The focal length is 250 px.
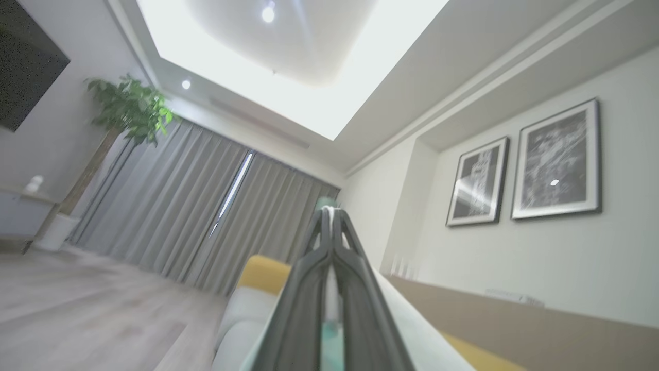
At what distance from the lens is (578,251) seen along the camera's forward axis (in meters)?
1.030

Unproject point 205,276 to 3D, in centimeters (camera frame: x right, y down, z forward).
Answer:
(-159.8, 104.3, 323.9)

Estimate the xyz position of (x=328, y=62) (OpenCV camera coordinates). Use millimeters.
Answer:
(-6, -1269, 2375)

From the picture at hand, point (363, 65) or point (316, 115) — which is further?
point (316, 115)

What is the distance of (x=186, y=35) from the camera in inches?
105.24

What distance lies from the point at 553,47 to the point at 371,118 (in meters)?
1.582

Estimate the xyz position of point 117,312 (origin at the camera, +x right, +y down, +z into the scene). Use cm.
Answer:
(-144.9, 79.6, 166.3)

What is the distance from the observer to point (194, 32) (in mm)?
2599

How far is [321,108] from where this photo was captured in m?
3.032

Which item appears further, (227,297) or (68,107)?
(227,297)

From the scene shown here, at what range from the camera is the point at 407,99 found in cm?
224.3

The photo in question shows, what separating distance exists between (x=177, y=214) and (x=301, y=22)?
8.910ft

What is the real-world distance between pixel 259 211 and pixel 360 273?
3688 mm

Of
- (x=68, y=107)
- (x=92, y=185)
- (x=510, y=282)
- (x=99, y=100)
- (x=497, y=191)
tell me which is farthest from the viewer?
(x=92, y=185)

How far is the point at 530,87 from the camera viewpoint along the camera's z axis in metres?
1.451

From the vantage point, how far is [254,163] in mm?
3729

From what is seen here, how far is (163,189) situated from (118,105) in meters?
1.159

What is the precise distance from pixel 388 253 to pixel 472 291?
677 millimetres

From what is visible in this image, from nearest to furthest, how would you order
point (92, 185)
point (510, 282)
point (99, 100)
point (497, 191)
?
1. point (510, 282)
2. point (497, 191)
3. point (99, 100)
4. point (92, 185)

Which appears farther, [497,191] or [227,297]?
[227,297]

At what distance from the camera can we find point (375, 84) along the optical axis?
88.42 inches

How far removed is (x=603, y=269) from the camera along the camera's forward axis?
92.5 centimetres

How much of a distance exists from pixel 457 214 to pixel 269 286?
76.58 inches
